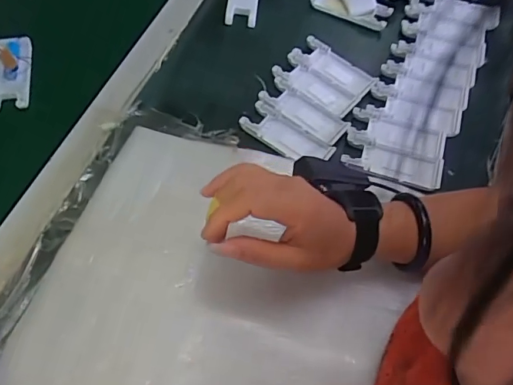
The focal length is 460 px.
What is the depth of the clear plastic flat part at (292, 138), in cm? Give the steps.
Opposite edges: (242, 116), (326, 159)
Real size ≈ 10.5 cm
Apparent size = √((326 - 242)² + (159 - 116)²) = 94 px
Distance from the camera = focal length × real size / apparent size = 460 × 10.5 / 94 = 51.4 cm
